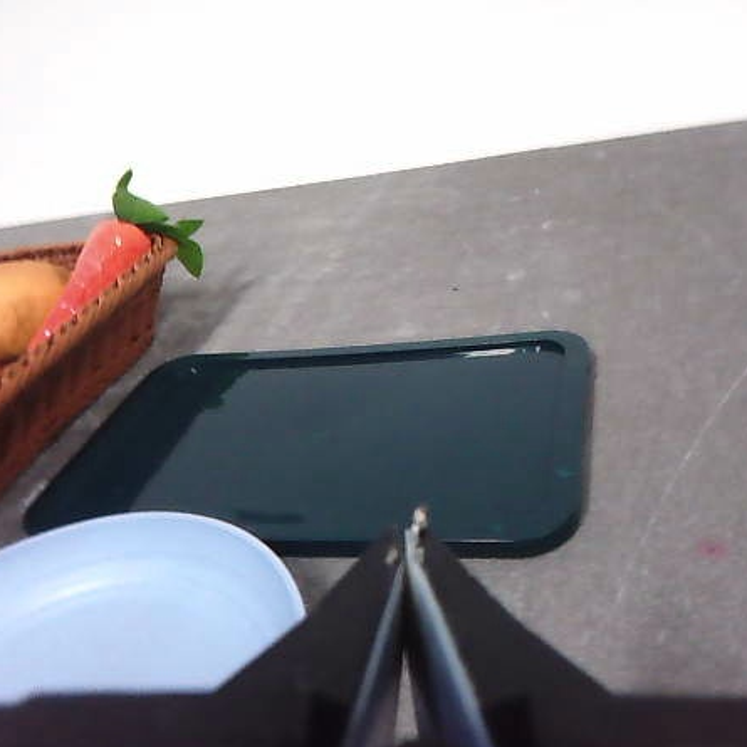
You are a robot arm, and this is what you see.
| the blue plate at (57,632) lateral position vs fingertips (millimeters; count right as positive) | -143 |
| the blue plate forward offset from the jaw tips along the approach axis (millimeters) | 152 |
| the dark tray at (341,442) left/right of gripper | left |
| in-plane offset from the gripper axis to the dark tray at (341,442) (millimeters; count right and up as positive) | -32, -82 |
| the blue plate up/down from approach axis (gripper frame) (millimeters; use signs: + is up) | -129 |
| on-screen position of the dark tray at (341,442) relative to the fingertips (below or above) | above |
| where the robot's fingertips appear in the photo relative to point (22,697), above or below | above |
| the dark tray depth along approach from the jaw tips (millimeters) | 235 |
